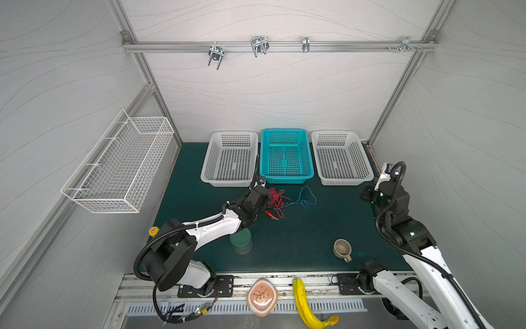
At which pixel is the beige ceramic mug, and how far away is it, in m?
(342, 248), 0.841 m
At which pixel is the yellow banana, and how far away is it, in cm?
(300, 298), 67.9 cm
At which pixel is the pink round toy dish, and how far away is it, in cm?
(262, 297), 70.5 cm
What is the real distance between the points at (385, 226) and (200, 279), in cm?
55.4
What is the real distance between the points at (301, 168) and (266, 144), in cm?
25.2
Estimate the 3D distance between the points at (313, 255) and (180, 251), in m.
0.579
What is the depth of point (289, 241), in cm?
86.5
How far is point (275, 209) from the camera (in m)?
0.939
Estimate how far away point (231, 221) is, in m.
0.585
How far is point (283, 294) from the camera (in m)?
0.736
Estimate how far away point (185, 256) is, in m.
0.425
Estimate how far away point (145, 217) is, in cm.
92.4
